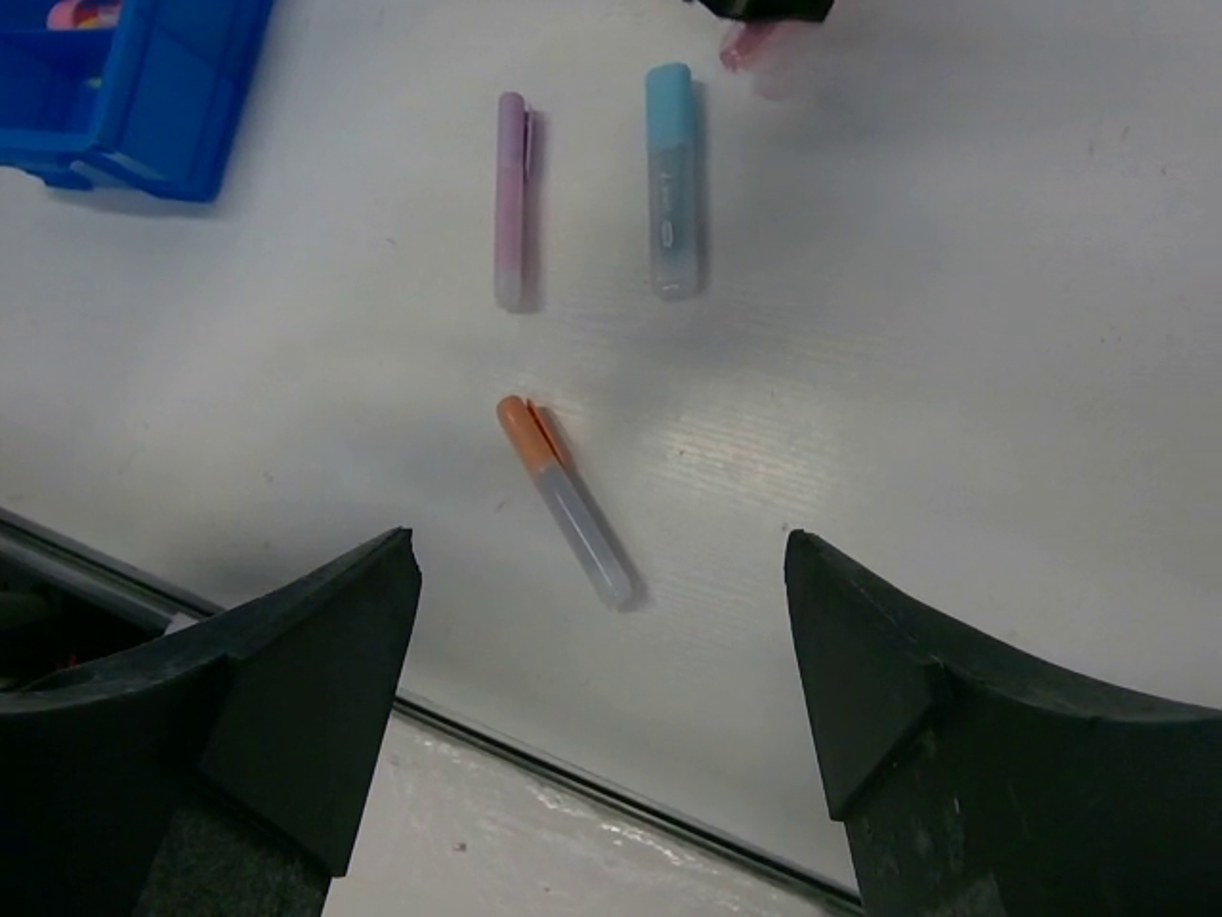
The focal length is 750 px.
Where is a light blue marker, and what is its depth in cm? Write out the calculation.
Position in the image: (671, 182)
Endpoints: (670, 63), (674, 298)
Span in the image = √((674 − 670)² + (298 − 63)²) = 235 px
True span ≈ 11.8 cm
Depth = focal length × true span / span in the image = 750 × 11.8 / 235 = 37.7 cm
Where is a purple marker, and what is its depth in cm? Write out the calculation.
Position in the image: (510, 201)
Endpoints: (508, 310), (514, 92)
Span in the image = √((514 − 508)² + (310 − 92)²) = 218 px
True span ≈ 11.9 cm
Depth = focal length × true span / span in the image = 750 × 11.9 / 218 = 40.9 cm
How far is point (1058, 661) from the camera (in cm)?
29.0
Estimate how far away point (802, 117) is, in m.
0.359
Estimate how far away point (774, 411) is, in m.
0.344
